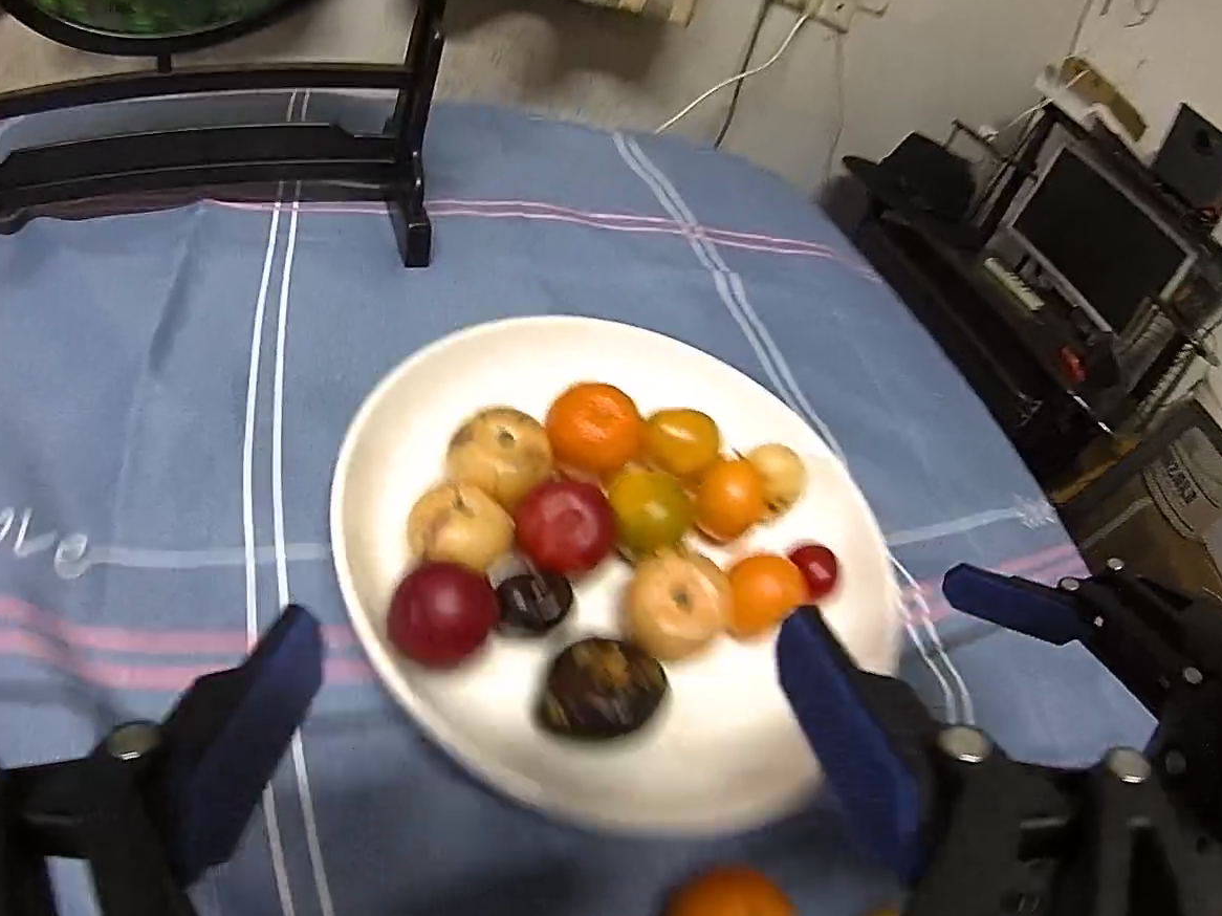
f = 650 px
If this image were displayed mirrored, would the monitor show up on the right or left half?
Left.
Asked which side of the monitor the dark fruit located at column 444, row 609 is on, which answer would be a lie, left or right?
Right.
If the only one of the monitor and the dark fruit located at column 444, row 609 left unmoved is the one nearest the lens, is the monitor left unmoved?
No.
